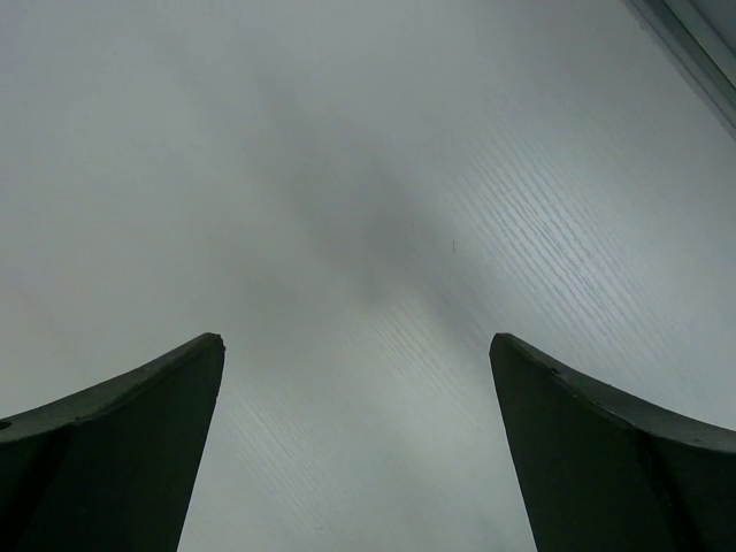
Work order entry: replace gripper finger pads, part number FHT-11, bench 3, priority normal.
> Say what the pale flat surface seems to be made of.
It looks like painted or laminated wood, judging by its faint grain.
> Estimate, in the real 3D scene, the distance from the white table at (x=345, y=161) to pixel (x=628, y=135). In centimeters, please.
About 15.4 cm
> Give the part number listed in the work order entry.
FHT-11
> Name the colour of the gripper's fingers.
The fingers are black or very dark grey.
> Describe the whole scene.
A pale, greyish-white flat surface with a faint grain and soft shadows fills most of the view. Two dark gripper fingers reach in from the lower left and lower right corners. A grey strip or edge crosses the upper right corner, and nothing is held between the fingers.
